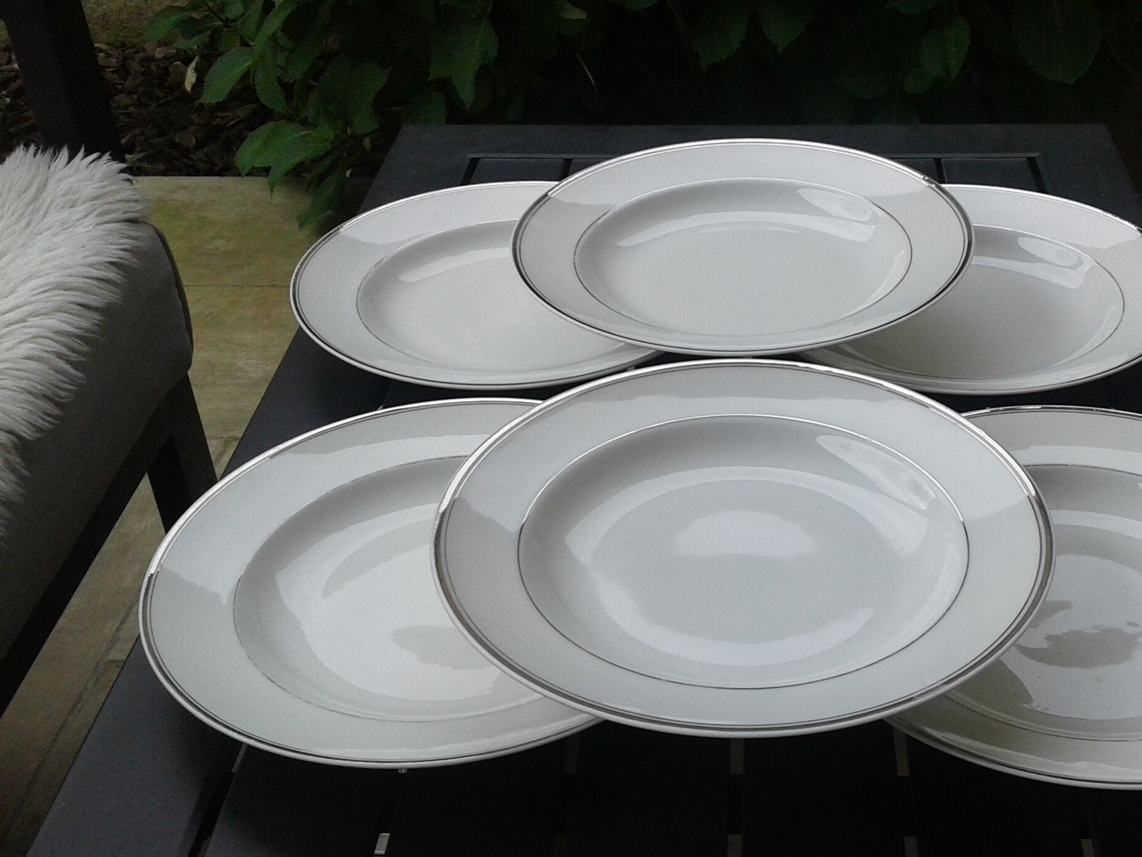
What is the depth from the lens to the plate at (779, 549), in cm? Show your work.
Edges: (434, 545), (1050, 545)
True size across the view ≈ 25.3 cm
Size in pixels = 1050 - 434 = 616 px
Focal length ≈ 1330 px
Distance from the camera = focal length × true size / size in pixels = 1330 × 25.3 / 616 = 54.6 cm
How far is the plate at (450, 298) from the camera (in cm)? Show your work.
Edges: (291, 284), (655, 353)
True size across the view ≈ 21.7 cm
Size in pixels = √((655 - 291)² + (353 - 284)²) = 370 px
Distance from the camera = focal length × true size / size in pixels = 1330 × 21.7 / 370 = 78.0 cm
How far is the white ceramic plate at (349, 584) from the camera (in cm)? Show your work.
Edges: (197, 716), (594, 716)
True size across the view ≈ 17.2 cm
Size in pixels = 594 - 197 = 397 px
Distance from the camera = focal length × true size / size in pixels = 1330 × 17.2 / 397 = 57.6 cm
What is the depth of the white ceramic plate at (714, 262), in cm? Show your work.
Edges: (513, 247), (972, 247)
True size across the view ≈ 25.4 cm
Size in pixels = 972 - 513 = 459 px
Distance from the camera = focal length × true size / size in pixels = 1330 × 25.4 / 459 = 73.6 cm
